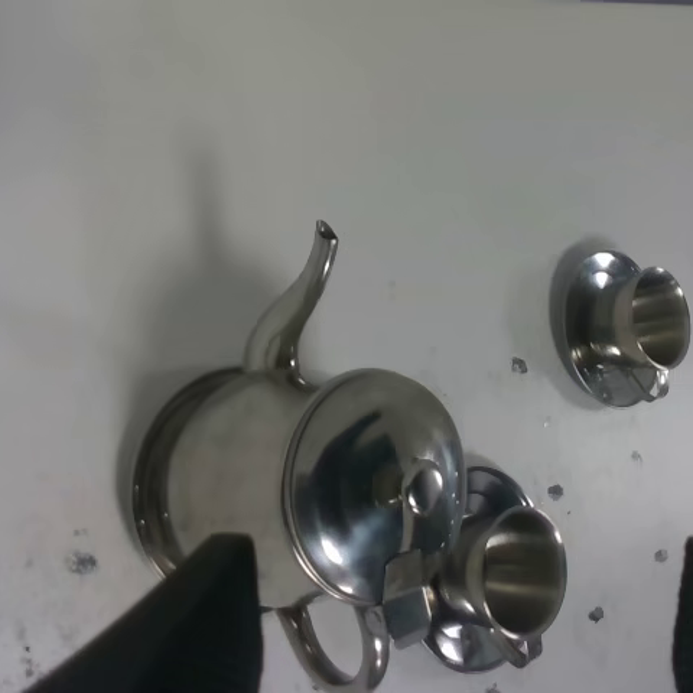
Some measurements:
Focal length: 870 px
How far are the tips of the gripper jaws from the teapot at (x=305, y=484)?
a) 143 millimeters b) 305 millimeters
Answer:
a
